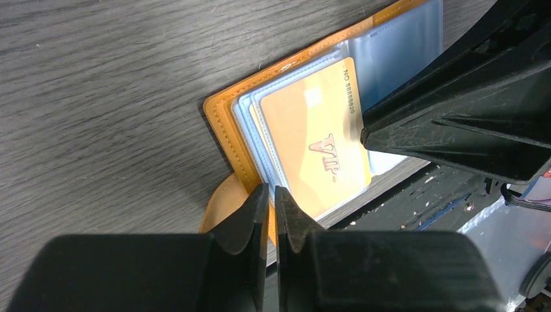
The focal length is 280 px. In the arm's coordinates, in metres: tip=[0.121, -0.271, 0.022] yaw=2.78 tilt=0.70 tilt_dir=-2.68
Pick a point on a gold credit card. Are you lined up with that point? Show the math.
Gold credit card: pixel (312, 110)
Spot straight below the gripper: (260, 183)
Error right in the image ≈ 0.024 m
Error up in the image ≈ 0.041 m
Image right, in the arm's axes = (cos(yaw), sin(yaw)) = (cos(2.78), sin(2.78)) = (-0.935, 0.354)
Image up, in the arm's axes = (-sin(yaw), cos(yaw)) = (-0.354, -0.935)
Move = error right × image right + error up × image up = 0.024 × (-0.935, 0.354) + 0.041 × (-0.354, -0.935) = (-0.037, -0.030) m
Target = tip + move = (0.121, -0.271) + (-0.037, -0.030) = (0.084, -0.301) m
Length of the move = √((-0.037)² + (-0.030)²) = 0.048 m
Lined up (within 0.02 m)? 0.048 ≥ 0.02, so no
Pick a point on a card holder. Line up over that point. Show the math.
Card holder: pixel (217, 106)
Spot straight below the gripper: (260, 183)
Error right in the image ≈ -0.024 m
Error up in the image ≈ 0.047 m
Image right, in the arm's axes = (cos(yaw), sin(yaw)) = (cos(2.78), sin(2.78)) = (-0.935, 0.354)
Image up, in the arm's axes = (-sin(yaw), cos(yaw)) = (-0.354, -0.935)
Move = error right × image right + error up × image up = -0.024 × (-0.935, 0.354) + 0.047 × (-0.354, -0.935) = (0.006, -0.052) m
Target = tip + move = (0.121, -0.271) + (0.006, -0.052) = (0.127, -0.323) m
Length of the move = √(0.006² + (-0.052)²) = 0.052 m
Already lined up (within 0.02 m)? 0.052 ≥ 0.02, so no
